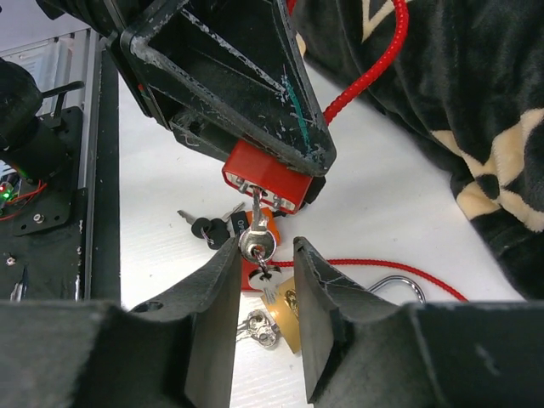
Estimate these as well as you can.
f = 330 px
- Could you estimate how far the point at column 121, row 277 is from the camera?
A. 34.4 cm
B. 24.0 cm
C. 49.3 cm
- A
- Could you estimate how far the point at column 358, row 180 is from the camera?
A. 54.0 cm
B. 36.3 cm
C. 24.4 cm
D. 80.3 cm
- B
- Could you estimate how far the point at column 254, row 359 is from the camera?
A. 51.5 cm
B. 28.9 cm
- B
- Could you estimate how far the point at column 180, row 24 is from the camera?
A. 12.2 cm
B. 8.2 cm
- A
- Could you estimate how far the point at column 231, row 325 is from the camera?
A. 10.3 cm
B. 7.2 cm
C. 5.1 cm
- A
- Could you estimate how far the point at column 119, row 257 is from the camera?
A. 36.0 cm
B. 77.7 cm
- A
